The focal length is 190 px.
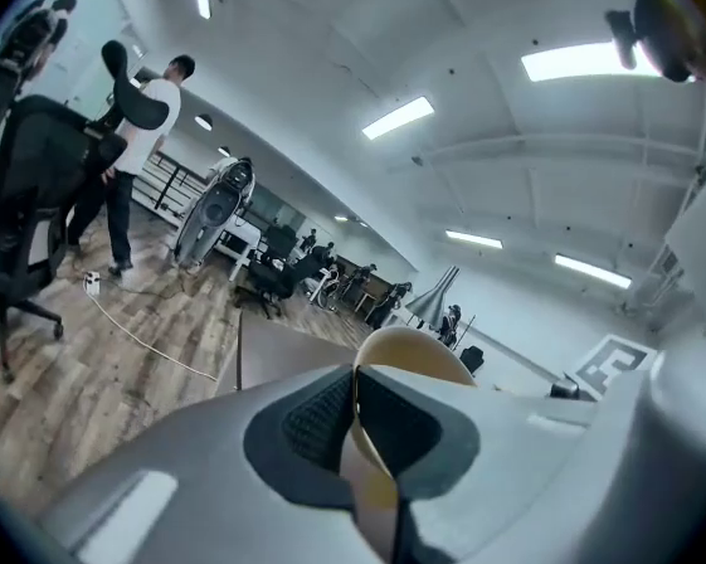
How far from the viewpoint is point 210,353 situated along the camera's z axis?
1.096 meters

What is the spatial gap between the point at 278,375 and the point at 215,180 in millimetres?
1909

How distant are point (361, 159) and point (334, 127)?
2.598 ft

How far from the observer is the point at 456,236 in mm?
3379

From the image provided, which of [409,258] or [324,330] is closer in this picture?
[324,330]

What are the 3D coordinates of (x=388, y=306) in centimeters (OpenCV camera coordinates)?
(81.0, 57.0, 432.0)

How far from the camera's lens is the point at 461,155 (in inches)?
87.87

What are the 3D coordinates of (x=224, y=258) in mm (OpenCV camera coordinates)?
(-2160, -374, 2820)

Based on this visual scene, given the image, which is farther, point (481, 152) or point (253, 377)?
point (481, 152)

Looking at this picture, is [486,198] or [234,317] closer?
[234,317]

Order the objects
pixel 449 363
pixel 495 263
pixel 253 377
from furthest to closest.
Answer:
pixel 495 263 → pixel 253 377 → pixel 449 363

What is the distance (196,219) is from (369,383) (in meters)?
2.155

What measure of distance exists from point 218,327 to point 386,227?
148.19 inches

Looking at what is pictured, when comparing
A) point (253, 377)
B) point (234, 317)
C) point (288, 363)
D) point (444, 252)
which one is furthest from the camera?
point (444, 252)

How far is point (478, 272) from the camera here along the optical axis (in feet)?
12.990

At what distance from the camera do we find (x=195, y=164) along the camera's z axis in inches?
116.68

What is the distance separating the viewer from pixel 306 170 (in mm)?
2971

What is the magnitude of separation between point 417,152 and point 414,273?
318.7 centimetres

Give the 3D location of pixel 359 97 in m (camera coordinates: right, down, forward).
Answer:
(0.094, -2.656, 2.049)

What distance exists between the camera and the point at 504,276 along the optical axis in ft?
11.544

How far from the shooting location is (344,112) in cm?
246.9

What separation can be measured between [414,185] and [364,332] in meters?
3.279

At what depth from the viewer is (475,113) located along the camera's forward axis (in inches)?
60.97
